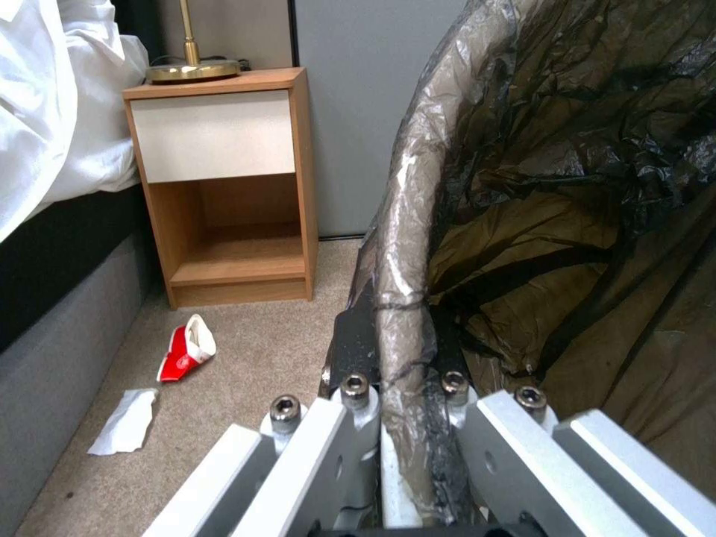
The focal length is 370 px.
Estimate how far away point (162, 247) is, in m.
0.93
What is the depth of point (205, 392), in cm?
76.9
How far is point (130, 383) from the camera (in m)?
0.79
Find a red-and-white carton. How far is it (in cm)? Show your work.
Position in the image: (186, 350)
Endpoints: (170, 337), (194, 369)
Apparent size = sqrt((194 - 170)**2 + (369 - 337)**2) = 40 px
Physical size ~ 9.7 cm
Distance = focal length * physical size / apparent size = 370 * 9.7 / 40 = 89.7 cm
